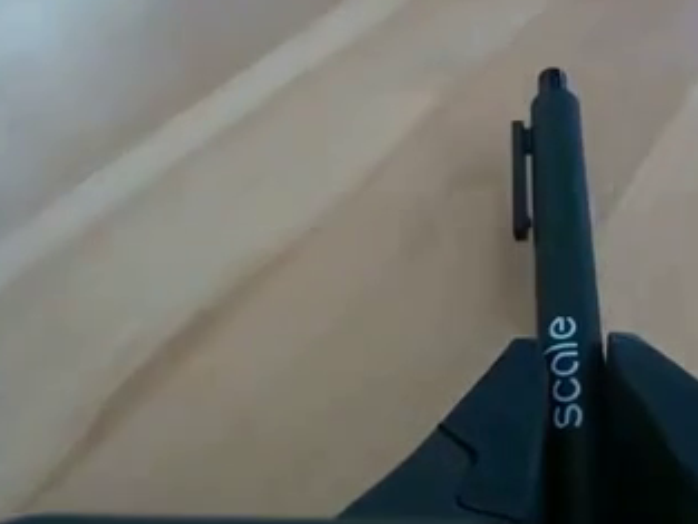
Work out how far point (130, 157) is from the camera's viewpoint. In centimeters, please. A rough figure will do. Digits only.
16
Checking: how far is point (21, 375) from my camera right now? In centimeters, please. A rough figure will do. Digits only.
12
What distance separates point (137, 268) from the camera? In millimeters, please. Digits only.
138
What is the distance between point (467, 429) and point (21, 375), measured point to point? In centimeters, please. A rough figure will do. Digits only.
8
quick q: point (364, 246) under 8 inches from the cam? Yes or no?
yes
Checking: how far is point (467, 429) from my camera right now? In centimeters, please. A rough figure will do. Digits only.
7
